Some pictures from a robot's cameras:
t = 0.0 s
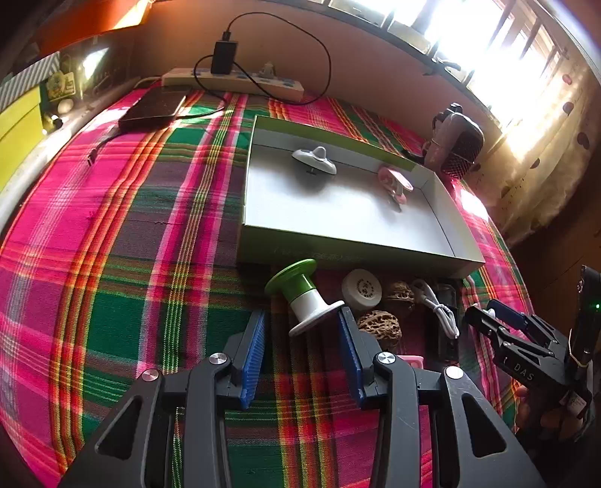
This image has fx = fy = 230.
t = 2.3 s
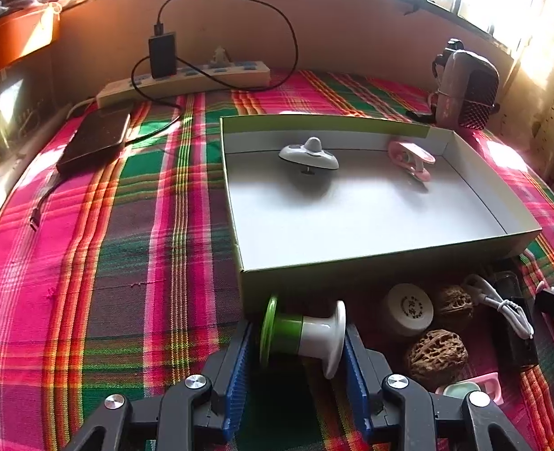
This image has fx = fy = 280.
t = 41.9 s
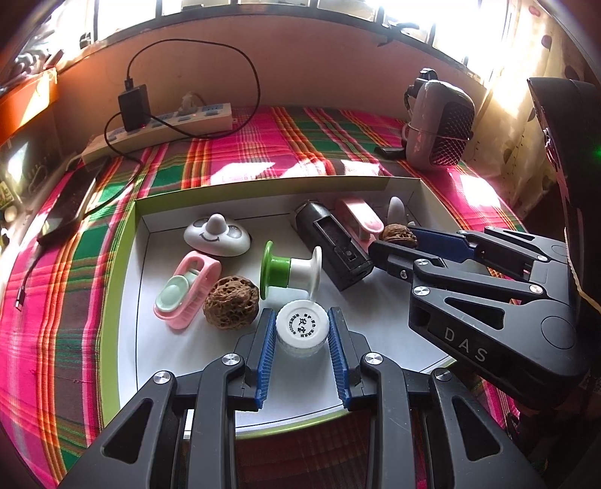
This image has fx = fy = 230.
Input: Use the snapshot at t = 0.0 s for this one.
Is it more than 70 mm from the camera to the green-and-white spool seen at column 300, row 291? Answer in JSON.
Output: {"answer": true}
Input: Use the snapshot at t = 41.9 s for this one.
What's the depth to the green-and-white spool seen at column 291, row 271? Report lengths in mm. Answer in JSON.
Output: {"answer_mm": 121}
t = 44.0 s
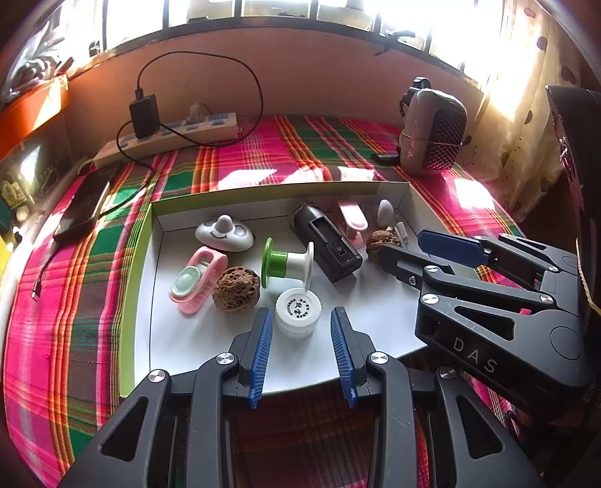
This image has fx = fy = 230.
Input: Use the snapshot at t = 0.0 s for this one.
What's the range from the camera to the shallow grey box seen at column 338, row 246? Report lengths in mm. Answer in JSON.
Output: {"answer_mm": 135}
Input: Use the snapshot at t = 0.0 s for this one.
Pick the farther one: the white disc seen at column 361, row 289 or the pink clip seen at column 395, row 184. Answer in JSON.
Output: {"answer": "pink clip"}
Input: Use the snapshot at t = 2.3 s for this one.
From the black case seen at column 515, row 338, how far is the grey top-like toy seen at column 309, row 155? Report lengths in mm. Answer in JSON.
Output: {"answer_mm": 181}
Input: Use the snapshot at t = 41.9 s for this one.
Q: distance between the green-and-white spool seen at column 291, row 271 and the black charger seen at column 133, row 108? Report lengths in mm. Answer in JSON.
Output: {"answer_mm": 336}
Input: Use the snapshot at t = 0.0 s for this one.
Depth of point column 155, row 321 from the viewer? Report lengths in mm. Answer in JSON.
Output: {"answer_mm": 106}
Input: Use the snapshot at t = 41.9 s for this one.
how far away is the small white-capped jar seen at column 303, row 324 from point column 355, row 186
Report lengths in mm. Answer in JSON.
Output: {"answer_mm": 118}
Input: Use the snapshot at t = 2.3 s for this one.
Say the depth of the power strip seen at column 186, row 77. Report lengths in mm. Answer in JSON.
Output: {"answer_mm": 333}
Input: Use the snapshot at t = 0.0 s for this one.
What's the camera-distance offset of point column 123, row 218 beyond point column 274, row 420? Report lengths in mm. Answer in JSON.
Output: {"answer_mm": 33}
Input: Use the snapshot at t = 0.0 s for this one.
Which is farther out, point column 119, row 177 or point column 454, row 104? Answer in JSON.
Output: {"answer": "point column 454, row 104"}
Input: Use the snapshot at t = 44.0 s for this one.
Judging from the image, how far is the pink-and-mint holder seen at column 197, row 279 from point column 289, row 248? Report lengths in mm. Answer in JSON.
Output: {"answer_mm": 76}
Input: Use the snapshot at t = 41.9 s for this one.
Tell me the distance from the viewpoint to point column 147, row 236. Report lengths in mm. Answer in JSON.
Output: {"answer_mm": 150}
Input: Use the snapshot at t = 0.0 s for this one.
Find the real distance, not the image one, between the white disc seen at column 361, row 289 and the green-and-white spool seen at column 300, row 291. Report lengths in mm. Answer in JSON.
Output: {"answer_mm": 42}
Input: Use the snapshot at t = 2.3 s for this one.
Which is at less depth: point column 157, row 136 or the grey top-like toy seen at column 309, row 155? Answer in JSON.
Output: {"answer": "grey top-like toy seen at column 309, row 155"}
